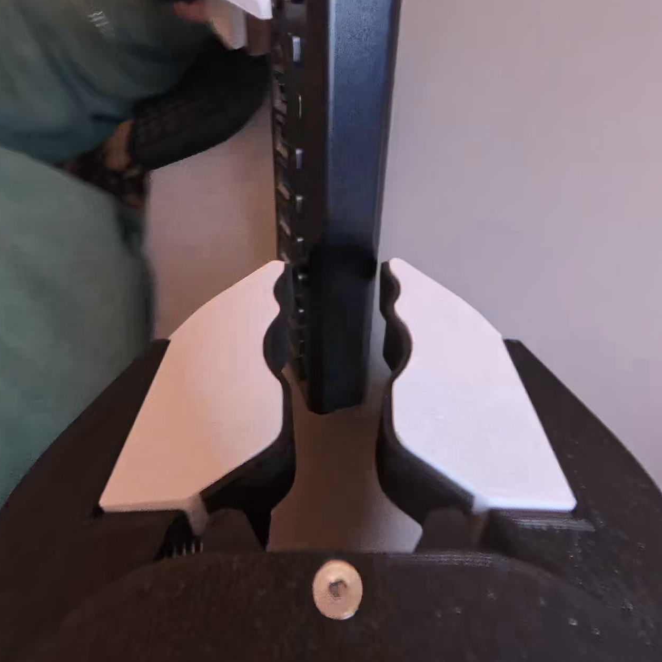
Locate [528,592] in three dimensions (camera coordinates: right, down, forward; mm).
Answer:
(23, 30, 52)

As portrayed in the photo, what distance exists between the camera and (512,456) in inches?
2.79

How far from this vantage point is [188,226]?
31.2cm

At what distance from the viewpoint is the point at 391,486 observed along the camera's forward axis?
0.257ft

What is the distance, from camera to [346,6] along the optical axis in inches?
3.53

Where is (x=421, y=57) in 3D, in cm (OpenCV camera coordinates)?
(4.9, -14.6, 21.0)

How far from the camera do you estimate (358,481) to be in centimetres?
18.2

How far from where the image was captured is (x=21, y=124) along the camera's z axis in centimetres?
33.7

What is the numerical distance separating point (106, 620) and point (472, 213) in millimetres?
172

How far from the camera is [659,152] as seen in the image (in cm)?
13.7

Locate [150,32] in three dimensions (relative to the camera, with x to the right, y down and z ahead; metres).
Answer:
(-0.124, -0.209, 0.279)

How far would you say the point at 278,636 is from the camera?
49mm

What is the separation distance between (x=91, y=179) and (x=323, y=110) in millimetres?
438

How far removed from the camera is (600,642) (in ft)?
0.158
